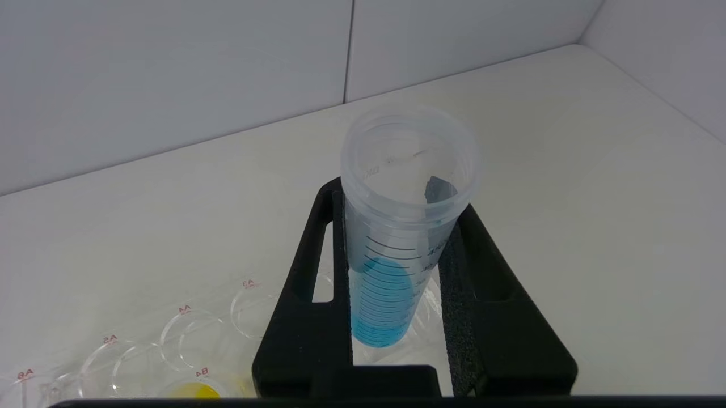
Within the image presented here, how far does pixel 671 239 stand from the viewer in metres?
0.363

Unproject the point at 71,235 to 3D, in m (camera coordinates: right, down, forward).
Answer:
(-0.236, 0.028, 0.296)

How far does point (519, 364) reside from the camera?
0.066m

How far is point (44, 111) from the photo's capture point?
27.2cm

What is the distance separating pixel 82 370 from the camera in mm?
242

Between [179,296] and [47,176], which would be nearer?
[179,296]

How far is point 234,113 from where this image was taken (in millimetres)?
358

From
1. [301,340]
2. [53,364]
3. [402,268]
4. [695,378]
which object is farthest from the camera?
[695,378]

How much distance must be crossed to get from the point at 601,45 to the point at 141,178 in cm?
60.9

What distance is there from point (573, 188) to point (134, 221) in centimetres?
42.8

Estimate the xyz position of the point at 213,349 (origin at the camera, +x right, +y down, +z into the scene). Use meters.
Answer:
(-0.104, 0.106, 0.258)

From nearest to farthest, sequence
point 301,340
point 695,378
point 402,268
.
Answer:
point 301,340 < point 402,268 < point 695,378

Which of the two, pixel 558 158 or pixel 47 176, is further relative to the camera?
pixel 558 158

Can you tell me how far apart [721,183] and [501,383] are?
531 millimetres

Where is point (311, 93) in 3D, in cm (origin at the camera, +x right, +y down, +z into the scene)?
(-5.1, -11.3, 38.4)

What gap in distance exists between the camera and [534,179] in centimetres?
39.0

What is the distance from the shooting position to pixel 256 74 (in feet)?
1.098

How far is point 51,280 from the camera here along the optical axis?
10.81 inches

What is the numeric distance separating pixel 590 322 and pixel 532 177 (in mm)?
156

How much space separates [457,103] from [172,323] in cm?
37.5

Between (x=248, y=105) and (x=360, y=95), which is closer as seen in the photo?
(x=248, y=105)

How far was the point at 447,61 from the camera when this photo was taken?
0.445 m

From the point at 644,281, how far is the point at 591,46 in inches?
14.75
